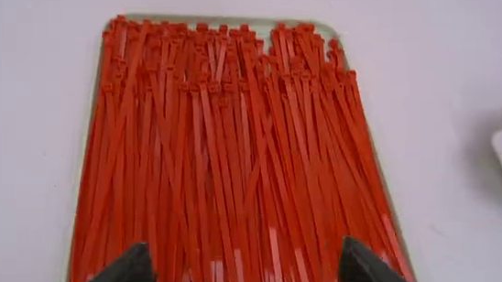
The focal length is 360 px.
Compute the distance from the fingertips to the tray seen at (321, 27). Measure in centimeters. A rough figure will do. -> Approximately 37 centimetres.
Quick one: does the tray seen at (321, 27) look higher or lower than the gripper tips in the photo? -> Higher.
